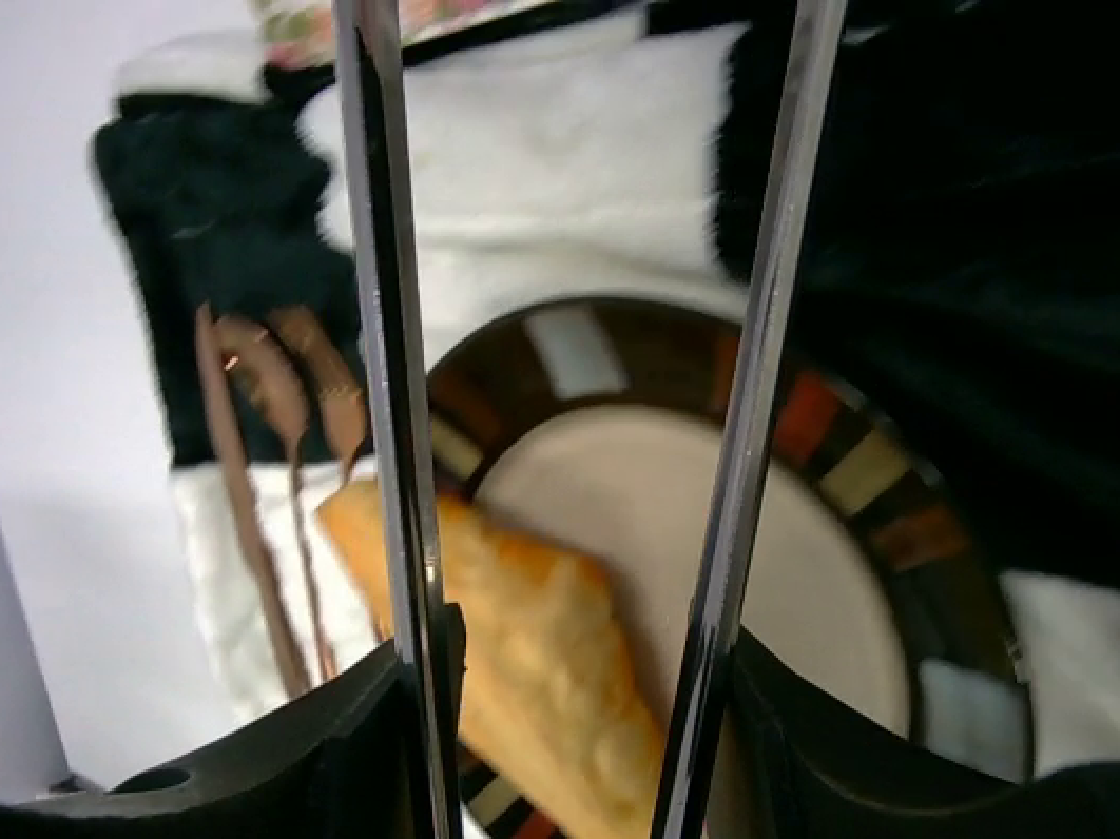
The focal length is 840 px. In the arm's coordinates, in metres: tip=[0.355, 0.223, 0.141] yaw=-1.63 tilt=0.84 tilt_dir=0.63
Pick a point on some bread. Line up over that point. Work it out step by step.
Bread: at (555, 715)
Going straight down, the gripper lands at: (785, 511)
Gap right in the picture ≈ -0.047 m
Gap up in the picture ≈ -0.056 m
Picture right, in the arm's axes = (cos(yaw), sin(yaw)) = (cos(-1.63), sin(-1.63)) = (-0.059, -0.998)
Picture up, in the arm's axes = (-sin(yaw), cos(yaw)) = (0.998, -0.059)
Move = gap right × picture right + gap up × picture up = -0.047 × (-0.059, -0.998) + (-0.056) × (0.998, -0.059) = (-0.053, 0.050) m
Target = tip + move = (0.355, 0.223) + (-0.053, 0.050) = (0.302, 0.273) m
Distance to move = √((-0.053)² + 0.050²) = 0.073 m
Already lined up (within 0.02 m)? 0.073 ≥ 0.02, so no
